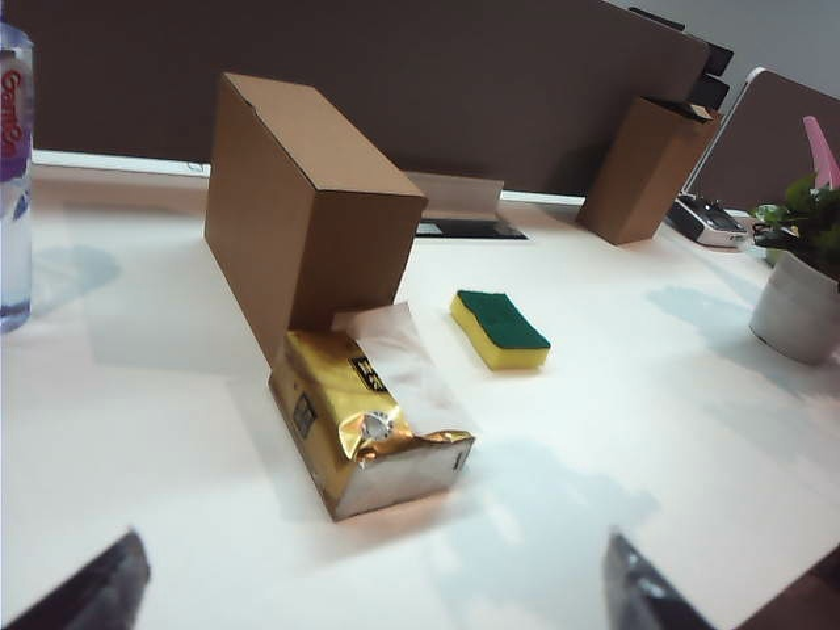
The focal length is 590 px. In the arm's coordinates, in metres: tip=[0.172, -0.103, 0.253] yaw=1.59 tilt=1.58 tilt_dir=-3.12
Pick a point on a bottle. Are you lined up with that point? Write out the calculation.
Bottle: pixel (16, 46)
Where the gripper would land if it went straight down: below the image
Error right in the image ≈ -0.236 m
Error up in the image ≈ 0.306 m
Image right, in the arm's axes = (cos(yaw), sin(yaw)) = (cos(1.59), sin(1.59)) = (-0.019, 1.000)
Image up, in the arm's axes = (-sin(yaw), cos(yaw)) = (-1.000, -0.019)
Move = error right × image right + error up × image up = -0.236 × (-0.019, 1.000) + 0.306 × (-1.000, -0.019) = (-0.302, -0.242) m
Target = tip + move = (0.172, -0.103) + (-0.302, -0.242) = (-0.130, -0.345) m
Length of the move = √((-0.302)² + (-0.242)²) = 0.387 m
Lined up (within 0.02 m)? 0.387 ≥ 0.02, so no
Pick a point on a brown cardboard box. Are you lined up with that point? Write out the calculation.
Brown cardboard box: pixel (313, 217)
Where the gripper would land if it went straight down: below the image
Error right in the image ≈ -0.057 m
Error up in the image ≈ 0.328 m
Image right, in the arm's axes = (cos(yaw), sin(yaw)) = (cos(1.59), sin(1.59)) = (-0.019, 1.000)
Image up, in the arm's axes = (-sin(yaw), cos(yaw)) = (-1.000, -0.019)
Move = error right × image right + error up × image up = -0.057 × (-0.019, 1.000) + 0.328 × (-1.000, -0.019) = (-0.327, -0.063) m
Target = tip + move = (0.172, -0.103) + (-0.327, -0.063) = (-0.155, -0.166) m
Length of the move = √((-0.327)² + (-0.063)²) = 0.333 m
Lined up (within 0.02 m)? 0.333 ≥ 0.02, so no
